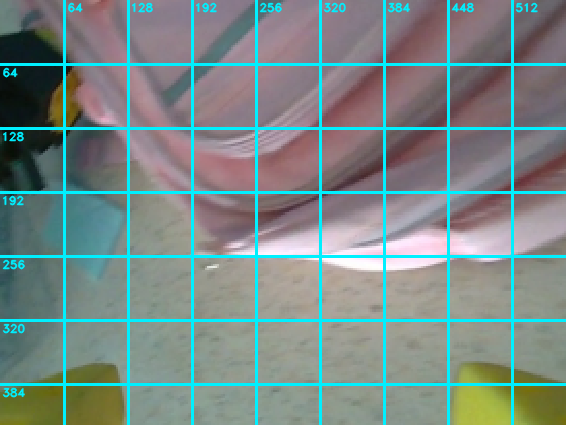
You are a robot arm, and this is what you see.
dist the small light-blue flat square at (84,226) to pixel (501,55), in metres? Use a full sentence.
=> Measured point to point, the small light-blue flat square at (84,226) and pixel (501,55) are 0.301 m apart.
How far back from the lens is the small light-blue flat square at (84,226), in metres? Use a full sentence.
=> The z-distance from the camera to the small light-blue flat square at (84,226) is 0.362 m.
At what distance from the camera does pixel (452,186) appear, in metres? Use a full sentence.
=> The depth at pixel (452,186) is 0.169 m.
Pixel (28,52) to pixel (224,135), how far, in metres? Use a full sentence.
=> distance from pixel (28,52) to pixel (224,135) is roughly 0.170 m
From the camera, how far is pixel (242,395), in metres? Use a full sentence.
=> In this image, the depth of pixel (242,395) is roughly 0.269 m.
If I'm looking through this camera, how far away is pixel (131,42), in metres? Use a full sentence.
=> Pixel (131,42) lies at roughly 0.252 m from the camera.
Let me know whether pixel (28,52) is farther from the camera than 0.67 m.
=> No
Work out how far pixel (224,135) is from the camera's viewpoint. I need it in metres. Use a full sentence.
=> Pixel (224,135) appears at a camera distance of 0.207 m.
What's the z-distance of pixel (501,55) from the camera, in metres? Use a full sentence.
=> Pixel (501,55) has a depth from the camera of 0.170 m.
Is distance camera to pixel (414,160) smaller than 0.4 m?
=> Yes
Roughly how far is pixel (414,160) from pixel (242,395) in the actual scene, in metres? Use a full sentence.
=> The actual distance between pixel (414,160) and pixel (242,395) is close to 0.164 m.
